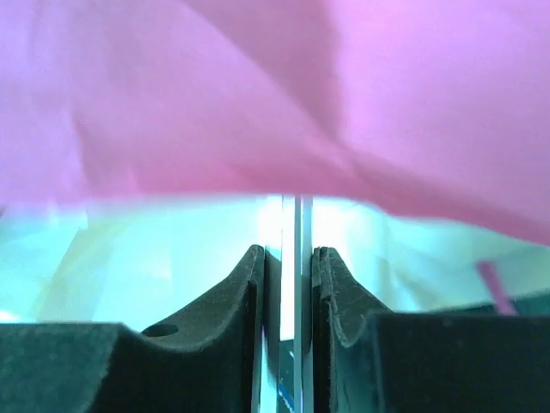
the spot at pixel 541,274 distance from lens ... 16 cm
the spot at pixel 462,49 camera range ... 13 cm
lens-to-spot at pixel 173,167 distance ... 14 cm
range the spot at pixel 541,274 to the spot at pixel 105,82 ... 19 cm
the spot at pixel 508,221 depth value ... 14 cm
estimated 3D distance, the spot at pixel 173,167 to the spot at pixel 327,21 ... 7 cm
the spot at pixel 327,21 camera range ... 14 cm
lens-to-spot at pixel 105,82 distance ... 15 cm
